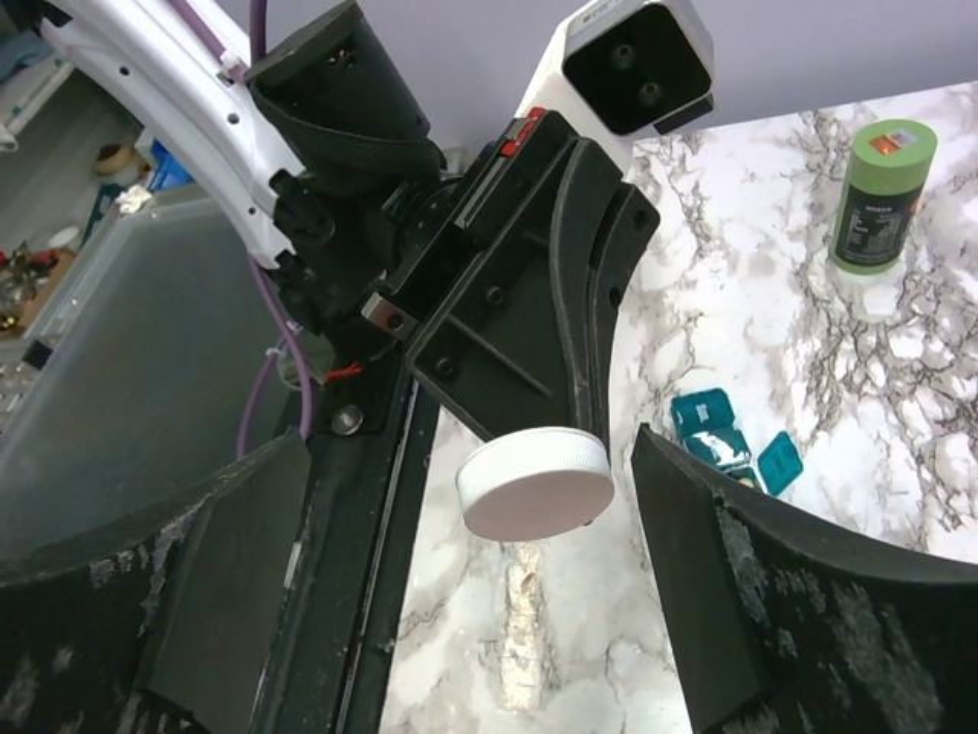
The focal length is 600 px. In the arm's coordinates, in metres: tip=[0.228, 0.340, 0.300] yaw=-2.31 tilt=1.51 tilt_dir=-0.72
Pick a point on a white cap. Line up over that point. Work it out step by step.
White cap: pixel (538, 482)
Going straight down, the gripper lands at: (604, 665)
Gap right in the image ≈ 0.017 m (measured parallel to the ground, though from here the point appears left of the landing spot)
Gap up in the image ≈ -0.011 m (measured parallel to the ground, though from here the point appears above the landing spot)
Image right, in the arm's axes = (cos(yaw), sin(yaw)) = (cos(-2.31), sin(-2.31)) = (-0.674, -0.739)
Image up, in the arm's axes = (-sin(yaw), cos(yaw)) = (0.739, -0.674)
Move = gap right × image right + gap up × image up = 0.017 × (-0.674, -0.739) + (-0.011) × (0.739, -0.674) = (-0.020, -0.005) m
New position = tip + move = (0.228, 0.340) + (-0.020, -0.005) = (0.208, 0.335) m
Distance to move = √((-0.020)² + (-0.005)²) = 0.021 m
Lined up before the move (within 0.02 m)? 0.021 ≥ 0.02, so no
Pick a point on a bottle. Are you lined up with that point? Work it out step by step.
Bottle: pixel (891, 156)
Going straight down, the gripper lands at: (604, 665)
Gap right in the image ≈ 0.236 m
Gap up in the image ≈ 0.274 m
Image right, in the arm's axes = (cos(yaw), sin(yaw)) = (cos(-2.31), sin(-2.31)) = (-0.674, -0.739)
Image up, in the arm's axes = (-sin(yaw), cos(yaw)) = (0.739, -0.674)
Move = gap right × image right + gap up × image up = 0.236 × (-0.674, -0.739) + 0.274 × (0.739, -0.674) = (0.043, -0.359) m
New position = tip + move = (0.228, 0.340) + (0.043, -0.359) = (0.271, -0.019) m
Distance to move = √(0.043² + (-0.359)²) = 0.362 m
Lined up (within 0.02 m)? 0.362 ≥ 0.02, so no
